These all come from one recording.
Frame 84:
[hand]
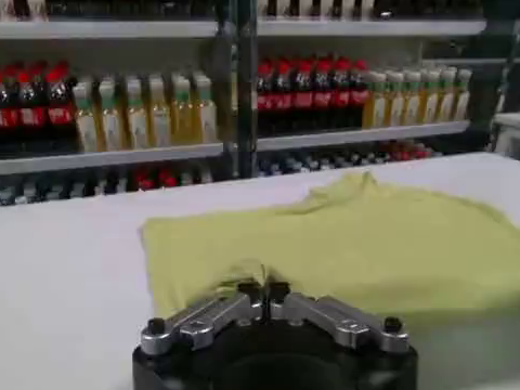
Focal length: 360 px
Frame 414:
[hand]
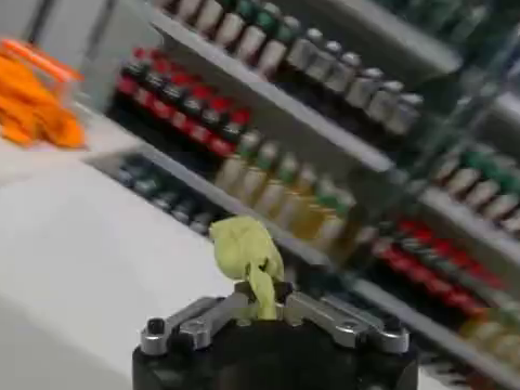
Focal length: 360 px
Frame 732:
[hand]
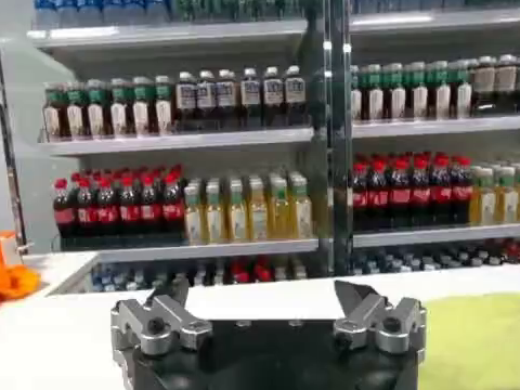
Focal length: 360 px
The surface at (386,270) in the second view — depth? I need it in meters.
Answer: 1.20m
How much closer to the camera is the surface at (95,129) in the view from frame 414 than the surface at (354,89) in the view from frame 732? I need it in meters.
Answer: 0.42m
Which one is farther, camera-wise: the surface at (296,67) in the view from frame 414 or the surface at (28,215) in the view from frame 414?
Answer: the surface at (296,67) in the view from frame 414
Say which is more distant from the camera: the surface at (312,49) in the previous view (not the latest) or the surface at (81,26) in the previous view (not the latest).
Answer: the surface at (81,26) in the previous view (not the latest)
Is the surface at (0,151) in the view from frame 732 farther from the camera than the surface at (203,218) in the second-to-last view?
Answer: yes
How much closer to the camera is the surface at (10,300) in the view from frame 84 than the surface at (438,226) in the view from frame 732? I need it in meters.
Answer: 0.88m
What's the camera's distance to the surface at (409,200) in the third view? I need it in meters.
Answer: 1.23m
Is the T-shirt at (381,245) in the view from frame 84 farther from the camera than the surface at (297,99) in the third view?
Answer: no
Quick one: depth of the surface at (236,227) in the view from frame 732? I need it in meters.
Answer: 1.19m
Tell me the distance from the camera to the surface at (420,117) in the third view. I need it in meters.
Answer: 1.23m
